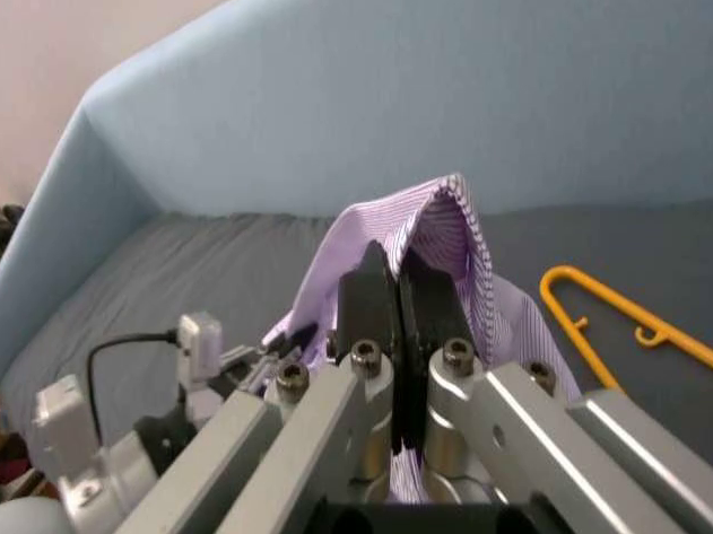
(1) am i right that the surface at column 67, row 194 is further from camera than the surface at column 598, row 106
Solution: Yes.
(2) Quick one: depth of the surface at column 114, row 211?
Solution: It's 4.3 ft away.
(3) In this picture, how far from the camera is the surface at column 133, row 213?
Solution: It's about 4.4 ft away.
